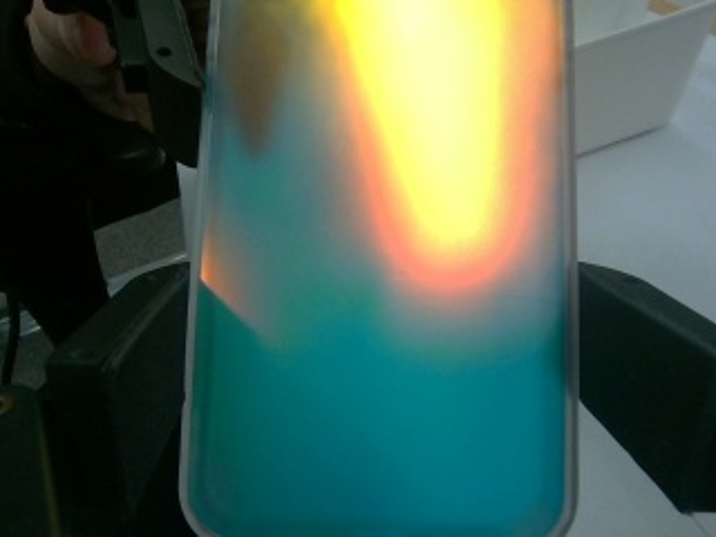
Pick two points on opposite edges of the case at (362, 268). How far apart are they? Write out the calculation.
Physical size: about 6.6 cm
Opposite edges: (193, 268), (576, 268)
Apparent size = 576 - 193 = 383 px
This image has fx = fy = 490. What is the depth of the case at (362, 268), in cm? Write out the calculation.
Distance = focal length * physical size / apparent size = 490 * 6.6 / 383 = 8.4 cm
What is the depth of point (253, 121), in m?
0.087
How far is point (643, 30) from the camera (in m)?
0.291
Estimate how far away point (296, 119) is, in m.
0.086
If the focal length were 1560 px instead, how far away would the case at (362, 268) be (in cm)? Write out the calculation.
Distance = focal length * physical size / apparent size = 1560 * 6.6 / 383 = 26.9 cm
